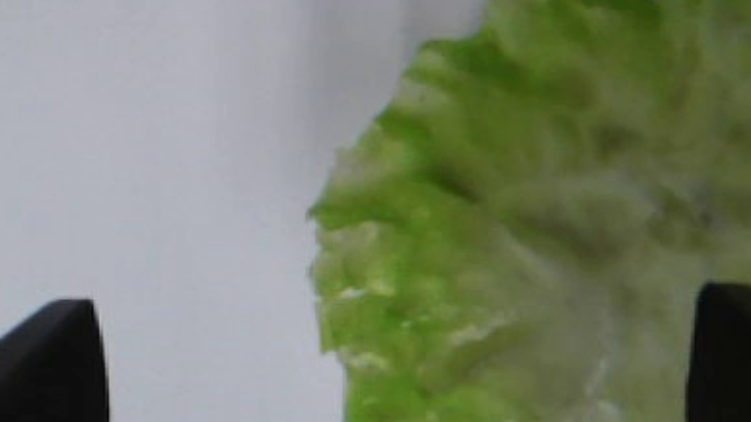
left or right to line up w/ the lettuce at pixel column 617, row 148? Right
